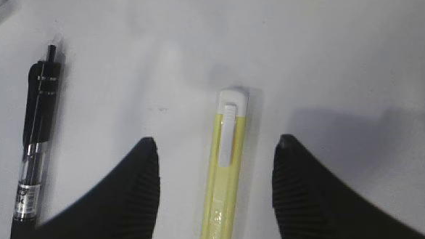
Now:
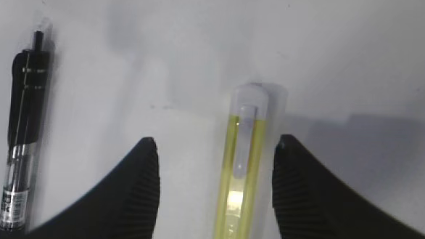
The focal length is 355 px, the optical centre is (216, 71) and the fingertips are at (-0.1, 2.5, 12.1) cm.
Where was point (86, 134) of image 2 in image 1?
[93, 133]
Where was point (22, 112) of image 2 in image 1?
[37, 115]
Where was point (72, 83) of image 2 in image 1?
[80, 89]
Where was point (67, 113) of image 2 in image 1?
[75, 116]
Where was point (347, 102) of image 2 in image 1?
[314, 99]
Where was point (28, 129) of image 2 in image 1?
[41, 130]
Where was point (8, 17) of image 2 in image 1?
[24, 33]
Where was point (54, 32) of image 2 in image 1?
[64, 46]
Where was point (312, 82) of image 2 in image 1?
[284, 84]
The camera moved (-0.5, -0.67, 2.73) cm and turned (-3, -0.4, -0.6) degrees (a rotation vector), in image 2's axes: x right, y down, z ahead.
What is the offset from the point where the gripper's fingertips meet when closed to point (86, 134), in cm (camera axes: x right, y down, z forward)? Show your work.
Match in image 1: (93, 133)
Lens distortion: small
Without the rotation = (93, 133) rotated by (3, 0.4, 0.6) degrees = (96, 113)
Parallax in y = 113 − 134 = -21 px
Pixels from centre = 113 − 71 = 42 px
Depth = (focal length × move down − pixels from centre × move ahead) / parallax = (355 × (-0.67) − 42 × 2.73) / (-21) = (-237.85 − 114.66) / (-21) = -352.51 / (-21) = 16.8 cm
Right of the camera = (x − centre x) × depth / focal length = (86 − 216) × 16.8 / 355 = -6.2 cm
Down from the camera = (y − centre y) × depth / focal length = (134 − 71) × 16.8 / 355 = 3.0 cm
Offset = (right, down, depth) − fingertips = (-6.2, 3.0, 16.8) − (-0.1, 2.5, 12.1) = (-6.1, 0.5, 4.7) cm
Between the fingers? no
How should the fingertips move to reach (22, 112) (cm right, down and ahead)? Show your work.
Match in image 1: (37, 115)
Lens distortion: small
Without the rotation = (37, 115) rotated by (3, 0.4, 0.6) degrees = (41, 94)
Parallax in x = 41 − 22 = 19 px
Pixels from centre = 41 − 216 = -175 px
Depth = (focal length × move right − pixels from centre × move ahead) / parallax = (355 × (-0.5) − (-175) × 2.73) / 19 = (-177.5 − (-477.75)) / 19 = 300.25 / 19 = 15.8 cm
Right of the camera = (x − centre x) × depth / focal length = (22 − 216) × 15.8 / 355 = -8.6 cm
Down from the camera = (y − centre y) × depth / focal length = (112 − 71) × 15.8 / 355 = 1.8 cm
Offset = (right, down, depth) − fingertips = (-8.6, 1.8, 15.8) − (-0.1, 2.5, 12.1) = (-8.5, -0.7, 3.7) cm
Between the fingers? no
